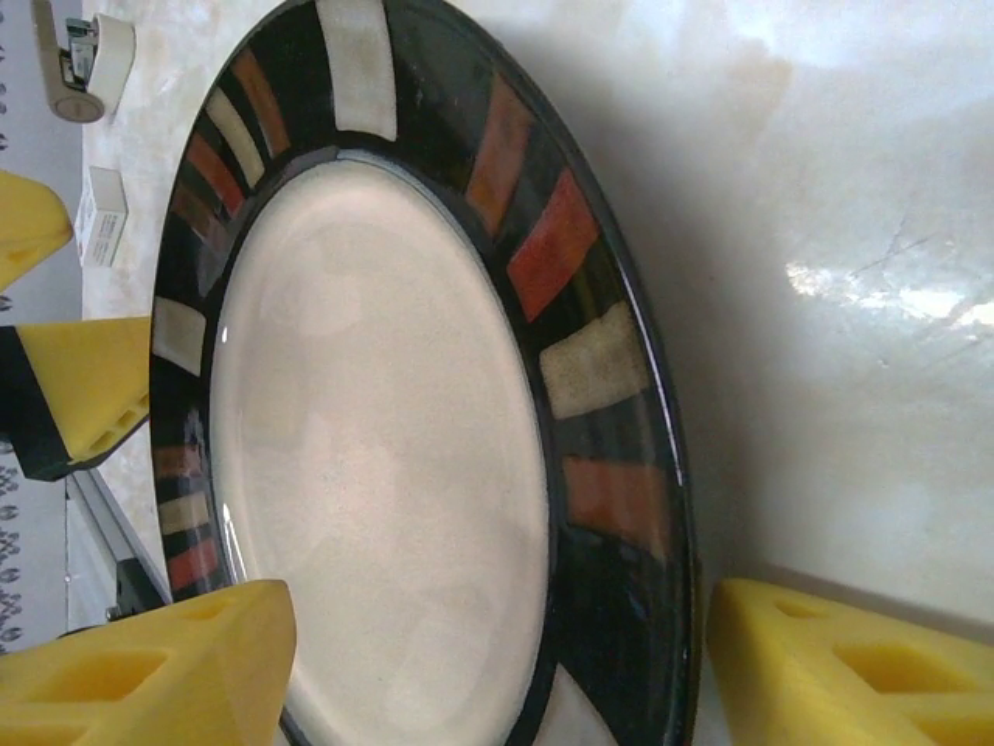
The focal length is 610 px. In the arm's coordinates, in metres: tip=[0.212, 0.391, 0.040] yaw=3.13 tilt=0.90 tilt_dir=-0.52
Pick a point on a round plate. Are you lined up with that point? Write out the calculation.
Round plate: at (395, 89)
Where the gripper would land, going straight down: (554, 589)
Offset right in the image ≈ -0.036 m
Offset up in the image ≈ 0.090 m
Image right, in the arm's axes = (cos(yaw), sin(yaw)) = (cos(3.13), sin(3.13)) = (-1.000, 0.012)
Image up, in the arm's axes = (-sin(yaw), cos(yaw)) = (-0.012, -1.000)
Move = offset right × image right + offset up × image up = -0.036 × (-1.000, 0.012) + 0.090 × (-0.012, -1.000) = (0.035, -0.090) m
New position = tip + move = (0.212, 0.391) + (0.035, -0.090) = (0.247, 0.301) m
Length of the move = √(0.035² + (-0.090)²) = 0.097 m
Lined up (within 0.02 m)? 0.097 ≥ 0.02, so no
